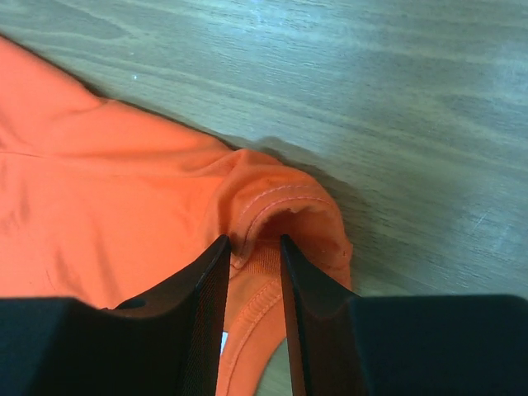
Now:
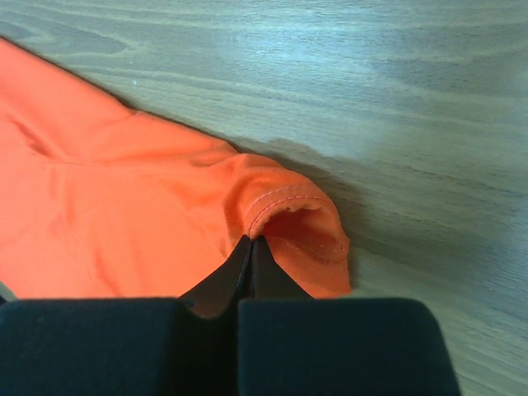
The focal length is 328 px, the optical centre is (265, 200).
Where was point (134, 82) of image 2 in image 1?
[134, 76]
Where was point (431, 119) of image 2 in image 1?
[500, 165]
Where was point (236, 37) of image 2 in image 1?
[275, 43]
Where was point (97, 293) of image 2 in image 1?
hidden
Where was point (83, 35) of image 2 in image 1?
[67, 11]
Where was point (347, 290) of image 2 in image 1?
hidden
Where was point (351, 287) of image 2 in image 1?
hidden
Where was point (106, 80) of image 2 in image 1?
[95, 69]
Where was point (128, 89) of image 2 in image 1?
[124, 84]
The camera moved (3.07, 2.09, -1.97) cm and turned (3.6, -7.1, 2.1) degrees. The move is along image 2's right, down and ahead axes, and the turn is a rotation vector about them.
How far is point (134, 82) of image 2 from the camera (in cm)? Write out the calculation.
Same point in image 1: (134, 76)
Lens distortion: small
Corrected for the turn = (134, 76) rotated by (-3.6, 7.1, -2.1) degrees = (178, 107)
Disparity in x = 178 - 134 = 44 px
Pixels from centre = 178 - 265 = -87 px
Depth = (focal length × move right - pixels from centre × move ahead) / disparity = (328 × 3.07 - (-87) × (-1.97)) / 44 = (1006.96 - 171.39) / 44 = 835.57 / 44 = 19.0 cm
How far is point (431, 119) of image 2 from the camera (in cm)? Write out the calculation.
Same point in image 1: (500, 165)
Lens distortion: small
Corrected for the turn = (500, 165) rotated by (-3.6, 7.1, -2.1) degrees = (565, 173)
Disparity in x = 565 - 431 = 134 px
Pixels from centre = 565 - 265 = 300 px
Depth = (focal length × move right - pixels from centre × move ahead) / disparity = (328 × 3.07 - 300 × (-1.97)) / 134 = (1006.96 - (-591)) / 134 = 1597.96 / 134 = 11.9 cm
